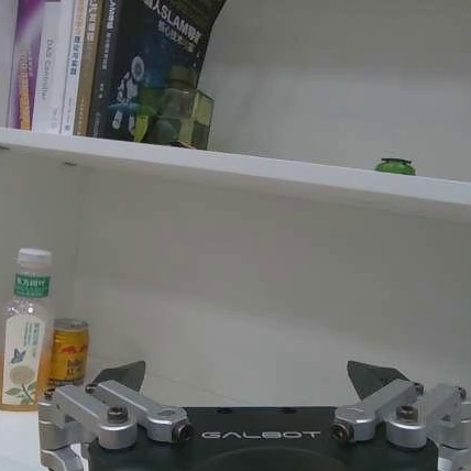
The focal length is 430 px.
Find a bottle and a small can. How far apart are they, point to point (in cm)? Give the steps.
Bottle: pixel (23, 360), depth ~ 53.1 cm
Small can: pixel (70, 343), depth ~ 61.0 cm
Gap in the image plane ~ 3.1 cm
Depth gap = 61.0 - 53.1 = 7.9 cm
Total distance = sqrt(gap in the image plane**2 + depth gap**2) = sqrt(3.1**2 + 7.9**2) = 8.5 cm
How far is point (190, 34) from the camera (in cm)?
61.9
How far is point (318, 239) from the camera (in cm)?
62.6
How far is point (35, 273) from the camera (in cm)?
53.3
